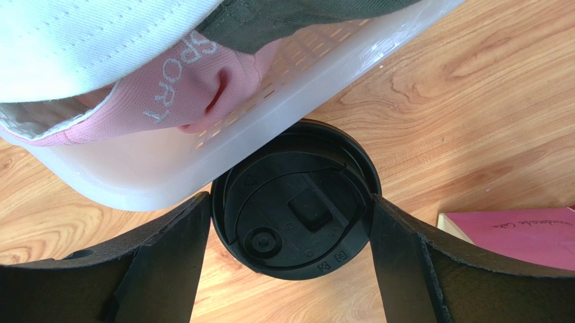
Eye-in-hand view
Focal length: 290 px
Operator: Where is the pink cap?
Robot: in the white basket
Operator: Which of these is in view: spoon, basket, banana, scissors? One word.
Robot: basket
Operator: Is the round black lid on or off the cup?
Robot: on
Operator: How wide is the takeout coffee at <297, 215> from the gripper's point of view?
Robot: 8.2cm
